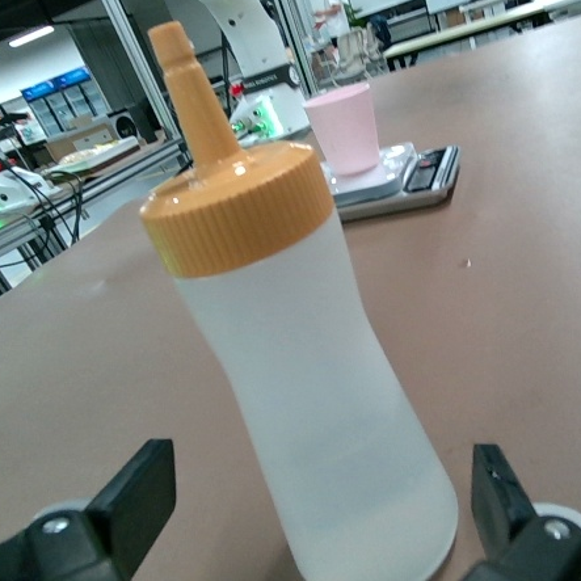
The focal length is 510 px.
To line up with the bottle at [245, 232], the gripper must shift left.
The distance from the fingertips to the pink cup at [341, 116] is 16.5 in.
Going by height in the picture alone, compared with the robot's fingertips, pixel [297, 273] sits higher.
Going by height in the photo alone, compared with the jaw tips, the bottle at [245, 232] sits higher.
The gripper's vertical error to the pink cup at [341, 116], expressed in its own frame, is 6.8 in up.
